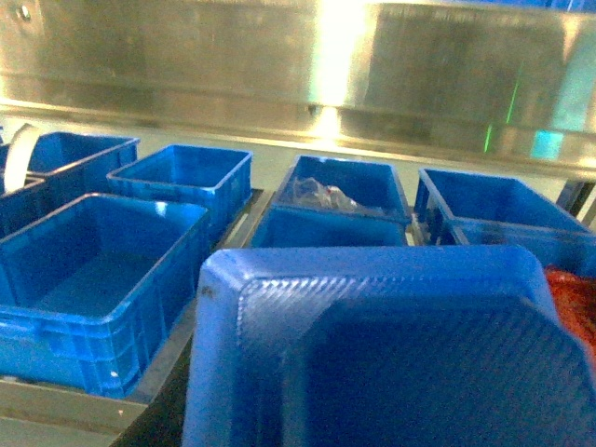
[INFO] camera depth of the point at (255, 420): 93 millimeters.
[INFO] camera depth of the point at (430, 239): 1092 millimeters.
[INFO] camera depth of the point at (208, 25): 245 millimeters.
[INFO] camera depth of the point at (46, 20): 261 millimeters.
[INFO] camera depth of the point at (428, 23): 227 millimeters.
[INFO] camera depth of the point at (240, 317): 110 millimeters.
